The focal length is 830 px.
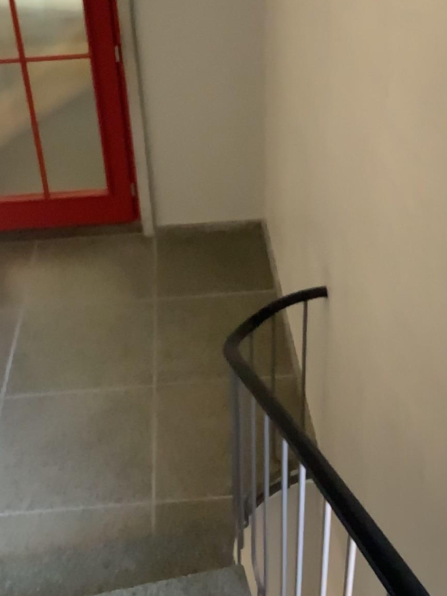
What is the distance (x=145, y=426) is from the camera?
12.4 ft

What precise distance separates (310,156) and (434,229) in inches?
60.2

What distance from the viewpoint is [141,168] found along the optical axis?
4761 millimetres

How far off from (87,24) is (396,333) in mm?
3053

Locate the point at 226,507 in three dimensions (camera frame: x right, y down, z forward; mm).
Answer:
(10, 815, 3317)

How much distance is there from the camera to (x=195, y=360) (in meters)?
4.12

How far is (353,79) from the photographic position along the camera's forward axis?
2.32 m

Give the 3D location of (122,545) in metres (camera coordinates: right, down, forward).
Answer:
(-0.38, 0.93, 3.19)

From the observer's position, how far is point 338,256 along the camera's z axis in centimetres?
276

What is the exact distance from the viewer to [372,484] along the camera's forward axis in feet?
8.16

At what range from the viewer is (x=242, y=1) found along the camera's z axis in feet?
14.0

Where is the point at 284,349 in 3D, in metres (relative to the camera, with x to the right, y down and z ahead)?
(0.22, 0.19, 3.10)

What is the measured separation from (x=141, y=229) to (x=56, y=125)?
0.79 metres

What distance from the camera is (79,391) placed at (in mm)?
3971

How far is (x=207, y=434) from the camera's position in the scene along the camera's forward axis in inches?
147
